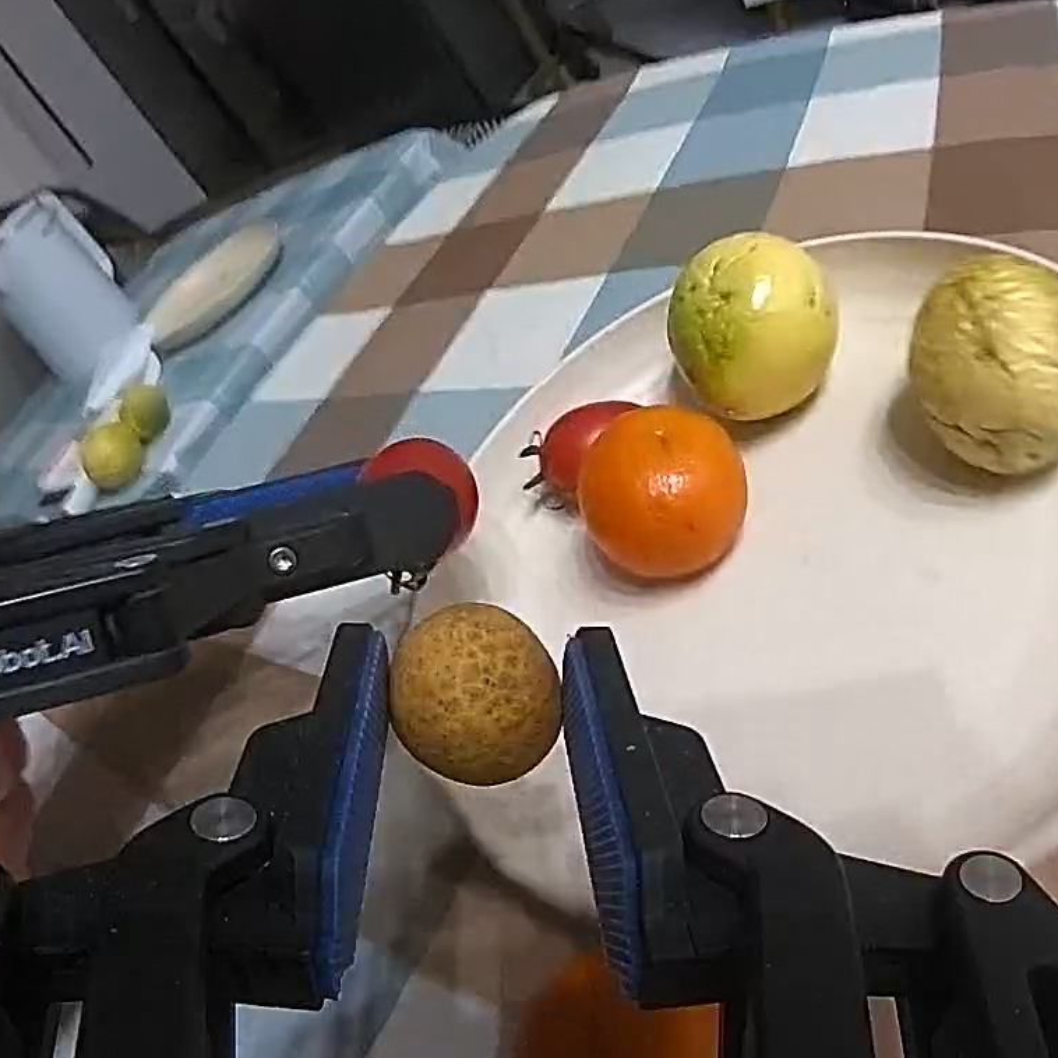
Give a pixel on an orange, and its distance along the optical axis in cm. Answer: x=665, y=490, 19.3cm
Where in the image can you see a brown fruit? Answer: x=475, y=711
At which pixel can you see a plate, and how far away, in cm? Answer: x=921, y=670, 15.8cm
